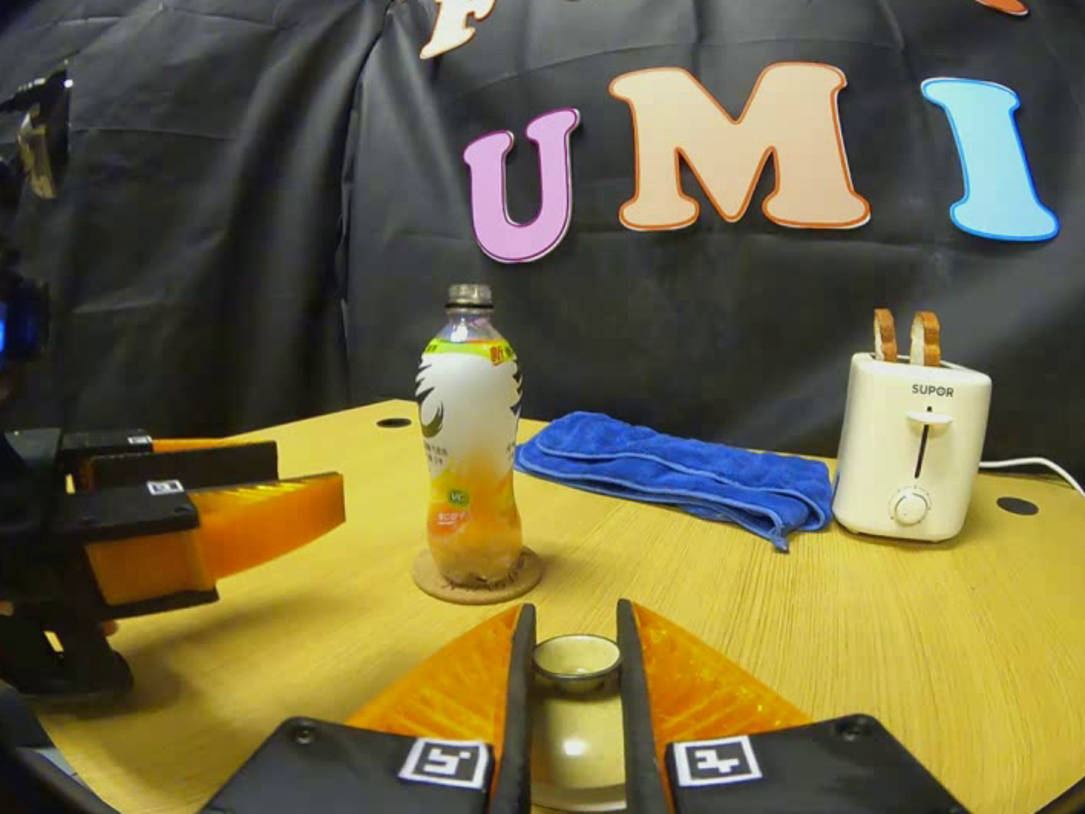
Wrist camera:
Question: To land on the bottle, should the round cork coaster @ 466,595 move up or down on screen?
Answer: Up

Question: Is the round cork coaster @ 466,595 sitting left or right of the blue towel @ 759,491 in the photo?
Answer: Left

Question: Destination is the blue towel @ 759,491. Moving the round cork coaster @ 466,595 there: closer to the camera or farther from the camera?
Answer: Farther

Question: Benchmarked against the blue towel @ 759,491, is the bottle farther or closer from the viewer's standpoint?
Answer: Closer

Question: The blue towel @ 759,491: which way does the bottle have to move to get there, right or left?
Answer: Right

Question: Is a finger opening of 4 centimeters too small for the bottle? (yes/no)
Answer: Yes

